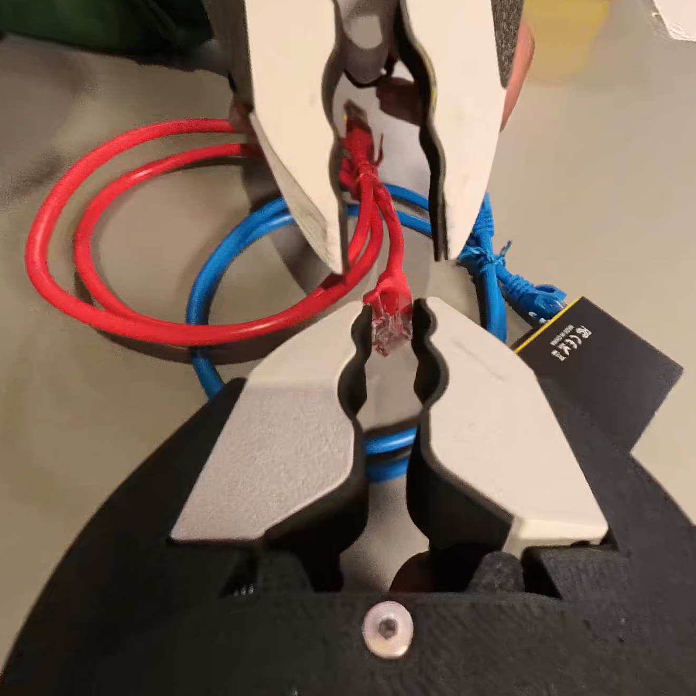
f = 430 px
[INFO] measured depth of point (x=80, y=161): 0.209 metres
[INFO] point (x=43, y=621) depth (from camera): 0.061 metres
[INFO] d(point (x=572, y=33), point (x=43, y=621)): 0.445 metres
